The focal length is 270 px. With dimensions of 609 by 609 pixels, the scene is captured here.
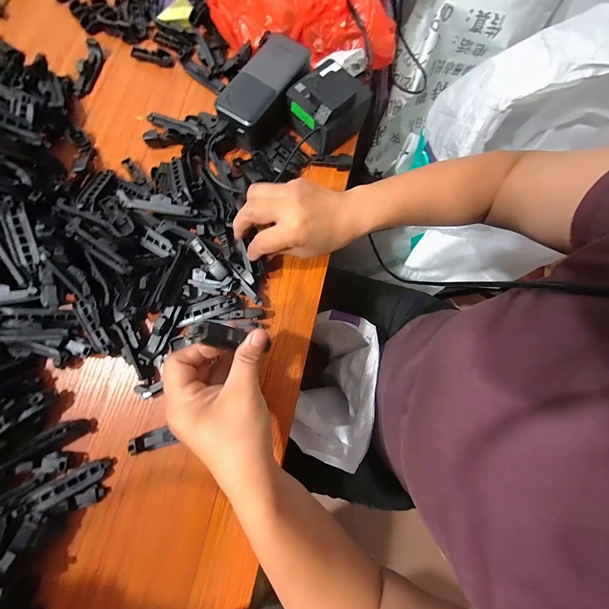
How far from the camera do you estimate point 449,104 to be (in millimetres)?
384

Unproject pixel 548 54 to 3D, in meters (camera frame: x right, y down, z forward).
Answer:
(0.278, -0.285, 0.303)

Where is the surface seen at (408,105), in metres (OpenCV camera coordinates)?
(0.208, -0.398, 0.531)

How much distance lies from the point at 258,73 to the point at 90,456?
0.436 meters

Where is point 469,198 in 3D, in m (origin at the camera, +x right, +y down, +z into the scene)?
(0.166, -0.107, 0.268)

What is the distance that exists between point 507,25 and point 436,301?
0.450m

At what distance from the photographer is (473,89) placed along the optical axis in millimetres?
349

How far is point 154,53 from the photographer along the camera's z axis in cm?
34.8

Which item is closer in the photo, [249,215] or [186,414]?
[186,414]

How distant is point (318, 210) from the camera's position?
0.791 feet

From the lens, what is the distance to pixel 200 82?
0.351m

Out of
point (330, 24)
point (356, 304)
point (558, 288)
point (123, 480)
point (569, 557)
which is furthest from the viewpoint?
point (356, 304)

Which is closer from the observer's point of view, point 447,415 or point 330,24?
point 447,415

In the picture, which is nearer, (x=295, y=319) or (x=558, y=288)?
(x=558, y=288)

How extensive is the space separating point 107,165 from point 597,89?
0.661 meters

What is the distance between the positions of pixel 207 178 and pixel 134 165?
107mm

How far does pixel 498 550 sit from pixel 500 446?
0.057 metres

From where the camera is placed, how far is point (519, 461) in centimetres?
16.6

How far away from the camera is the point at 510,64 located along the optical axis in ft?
1.030

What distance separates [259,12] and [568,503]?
0.533 meters

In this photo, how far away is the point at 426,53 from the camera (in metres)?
0.432

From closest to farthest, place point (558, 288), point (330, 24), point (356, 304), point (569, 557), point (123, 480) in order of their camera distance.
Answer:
point (569, 557) → point (558, 288) → point (123, 480) → point (330, 24) → point (356, 304)

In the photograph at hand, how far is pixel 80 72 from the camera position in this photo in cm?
33.3
